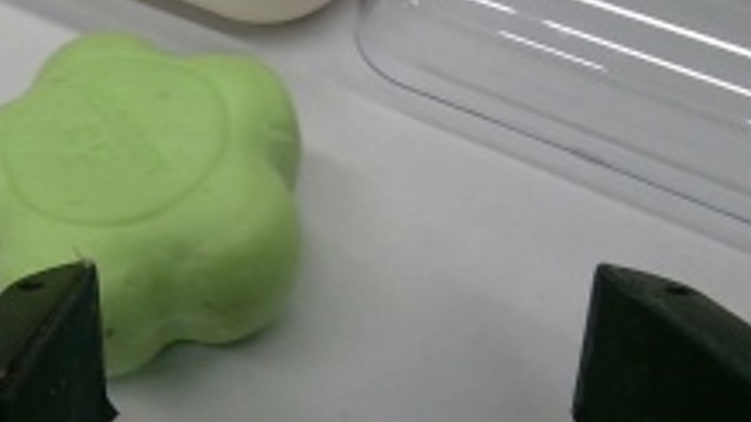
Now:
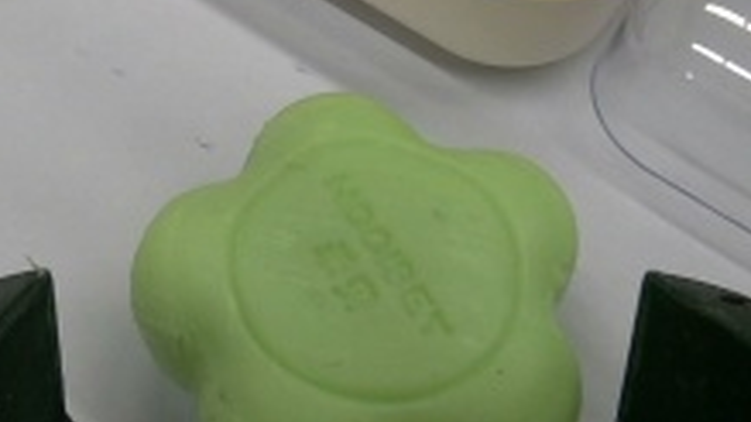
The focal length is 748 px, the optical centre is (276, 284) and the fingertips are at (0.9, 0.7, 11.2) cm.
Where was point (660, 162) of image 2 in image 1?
[409, 77]
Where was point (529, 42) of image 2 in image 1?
out of view
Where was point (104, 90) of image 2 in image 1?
out of view
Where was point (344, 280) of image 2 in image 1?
[88, 149]
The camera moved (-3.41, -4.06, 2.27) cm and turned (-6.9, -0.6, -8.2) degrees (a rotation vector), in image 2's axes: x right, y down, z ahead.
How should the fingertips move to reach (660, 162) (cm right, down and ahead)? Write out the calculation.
Match in image 1: (409, 77)
Lens distortion: small
With the camera's turn undone = (409, 77) rotated by (6.9, 0.6, 8.2) degrees = (459, -1)
Shift in x = 459 - 660 = -201 px
Pixels from centre = 459 - 276 = 183 px
Depth = (focal length × move right - pixels from centre × move ahead) / shift = (748 × (-3.41) - 183 × 2.27) / (-201) = (-2550.68 - 415.41) / (-201) = -2966.09 / (-201) = 14.8 cm
Right of the camera = (x - centre x) × depth / focal length = (660 - 276) × 14.8 / 748 = 7.6 cm
Down from the camera = (y - centre y) × depth / focal length = (162 - 284) × 14.8 / 748 = -2.4 cm
From the fingertips = (right, down, depth) - fingertips = (7.6, -2.4, 14.8) - (0.9, 0.7, 11.2) = (6.7, -3.1, 3.6) cm
Would the fingertips close on that exact spot? no
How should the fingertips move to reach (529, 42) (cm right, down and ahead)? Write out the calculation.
Match in image 1: out of view, so can't triangulate
Depth by eye ≈ 14.1 cm
Right of the camera = (x - centre x) × depth / focal length = (529 - 276) × 14.1 / 748 = 4.8 cm
Down from the camera = (y - centre y) × depth / focal length = (42 - 284) × 14.1 / 748 = -4.6 cm
From the fingertips = (right, down, depth) - fingertips = (4.8, -4.6, 14.1) - (0.9, 0.7, 11.2) = (3.9, -5.3, 2.9) cm
Would the fingertips close on that exact spot? no
